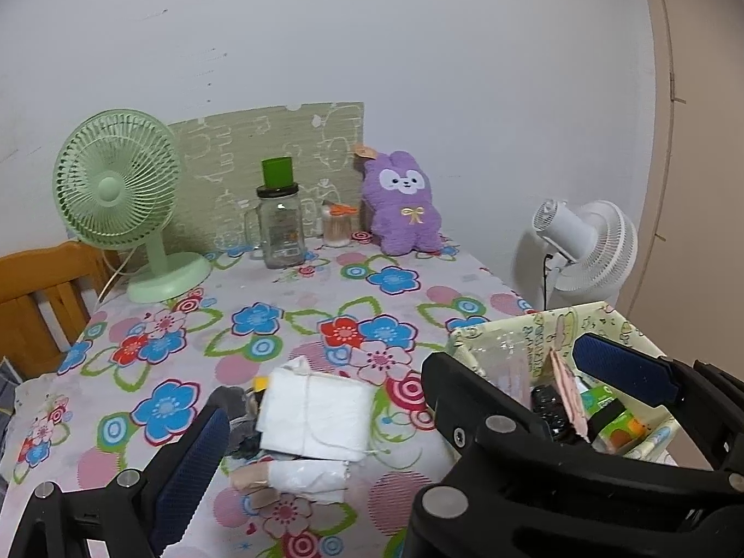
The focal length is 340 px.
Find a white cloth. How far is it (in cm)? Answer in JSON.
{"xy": [311, 414], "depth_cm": 25.8}
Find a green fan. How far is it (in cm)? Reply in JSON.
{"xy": [117, 165], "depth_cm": 33.4}
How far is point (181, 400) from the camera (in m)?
0.318
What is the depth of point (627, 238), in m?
0.560
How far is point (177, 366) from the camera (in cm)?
36.3
